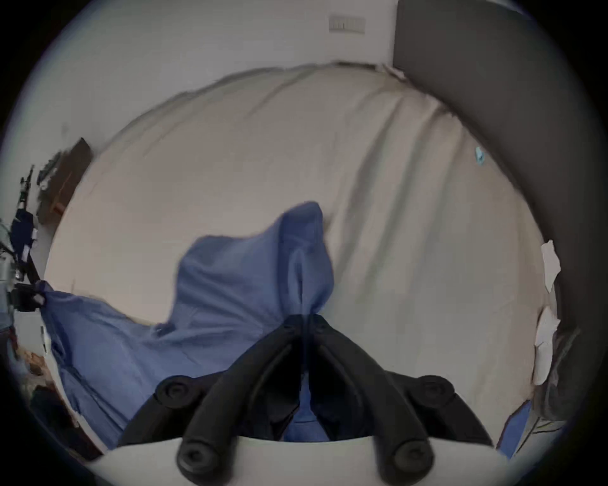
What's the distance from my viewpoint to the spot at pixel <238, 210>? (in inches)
8.7 in
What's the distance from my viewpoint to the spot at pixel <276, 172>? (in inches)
9.7 in
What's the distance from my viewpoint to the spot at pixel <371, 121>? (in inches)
12.3 in
